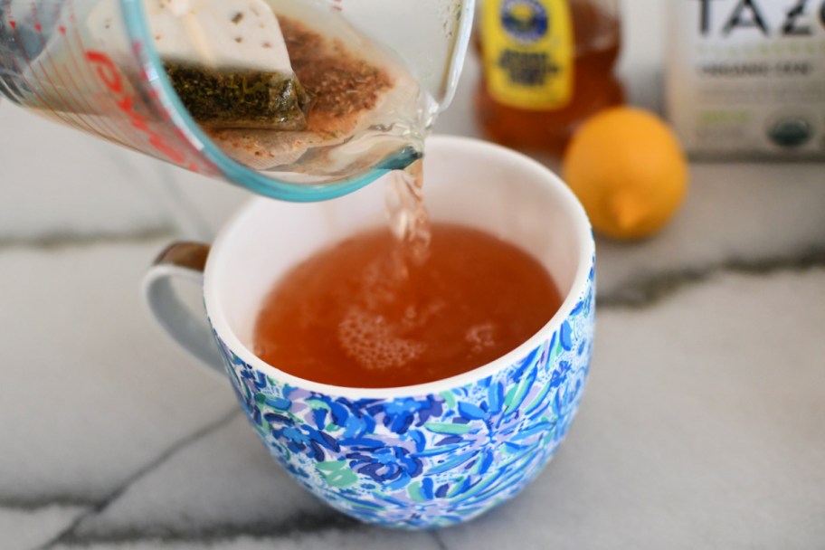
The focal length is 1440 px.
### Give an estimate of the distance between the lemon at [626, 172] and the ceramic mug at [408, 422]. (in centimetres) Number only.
20.0

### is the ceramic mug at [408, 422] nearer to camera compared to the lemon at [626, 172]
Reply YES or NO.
YES

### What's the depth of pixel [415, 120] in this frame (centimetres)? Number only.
48.3

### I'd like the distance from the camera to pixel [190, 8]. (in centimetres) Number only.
45.5

